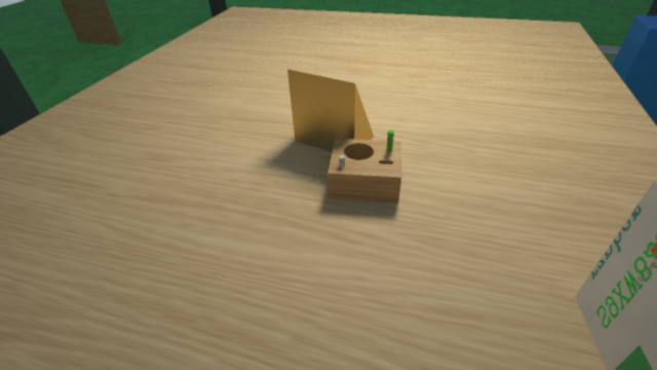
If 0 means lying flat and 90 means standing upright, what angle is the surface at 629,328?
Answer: roughly 90°
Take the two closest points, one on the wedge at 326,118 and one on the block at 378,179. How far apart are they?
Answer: roughly 0.010m
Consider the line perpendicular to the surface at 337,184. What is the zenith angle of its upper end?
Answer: roughly 90°
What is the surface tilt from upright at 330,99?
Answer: roughly 0°
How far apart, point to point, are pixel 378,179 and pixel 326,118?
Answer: roughly 0.115m
